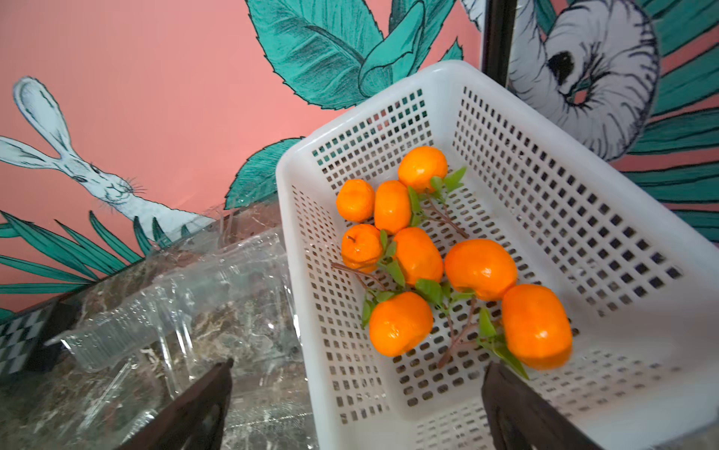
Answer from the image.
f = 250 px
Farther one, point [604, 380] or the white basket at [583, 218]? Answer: white basket at [583, 218]
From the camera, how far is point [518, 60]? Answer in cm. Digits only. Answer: 37.9
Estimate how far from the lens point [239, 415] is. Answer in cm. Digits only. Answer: 30.7
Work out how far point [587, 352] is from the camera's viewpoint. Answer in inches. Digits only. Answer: 8.4
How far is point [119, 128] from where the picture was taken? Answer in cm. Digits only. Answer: 36.0
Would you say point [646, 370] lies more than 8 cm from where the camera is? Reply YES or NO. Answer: YES
